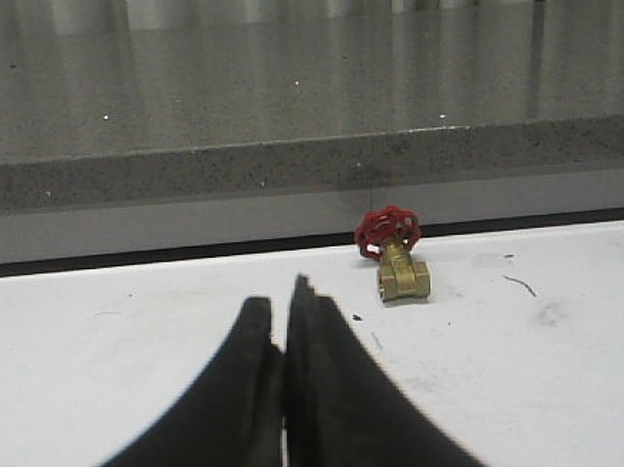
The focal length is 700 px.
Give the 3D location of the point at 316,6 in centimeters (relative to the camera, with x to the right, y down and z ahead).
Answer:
(0.7, -37.8, 114.8)

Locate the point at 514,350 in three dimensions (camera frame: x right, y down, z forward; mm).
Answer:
(125, 72, 448)

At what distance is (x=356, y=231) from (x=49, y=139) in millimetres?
269

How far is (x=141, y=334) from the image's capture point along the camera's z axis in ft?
1.579

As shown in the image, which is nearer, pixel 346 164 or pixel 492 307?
pixel 492 307

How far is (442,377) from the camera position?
427 mm

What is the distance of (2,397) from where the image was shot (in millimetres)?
426

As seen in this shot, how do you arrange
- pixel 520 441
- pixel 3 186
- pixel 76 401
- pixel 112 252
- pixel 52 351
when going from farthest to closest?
pixel 112 252, pixel 3 186, pixel 52 351, pixel 76 401, pixel 520 441

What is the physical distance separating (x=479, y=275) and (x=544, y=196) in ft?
0.377

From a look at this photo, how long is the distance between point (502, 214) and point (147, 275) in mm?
300

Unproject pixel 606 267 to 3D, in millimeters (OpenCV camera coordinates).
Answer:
(218, 24, 535)

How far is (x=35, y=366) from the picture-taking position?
1.488ft

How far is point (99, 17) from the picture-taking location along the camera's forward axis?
43.92 inches

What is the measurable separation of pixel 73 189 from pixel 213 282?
0.133 m

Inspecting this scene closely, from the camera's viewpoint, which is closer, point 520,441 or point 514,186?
point 520,441

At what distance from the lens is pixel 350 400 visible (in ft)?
0.281

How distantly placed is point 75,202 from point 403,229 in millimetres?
260

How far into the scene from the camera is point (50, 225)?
563mm

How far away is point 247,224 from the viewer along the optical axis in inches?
22.90

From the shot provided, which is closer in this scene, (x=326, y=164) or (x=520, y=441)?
(x=520, y=441)

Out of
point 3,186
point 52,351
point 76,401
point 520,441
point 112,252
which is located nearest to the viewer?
point 520,441

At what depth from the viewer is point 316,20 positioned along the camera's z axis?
1.084m

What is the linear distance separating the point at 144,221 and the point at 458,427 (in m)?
0.303
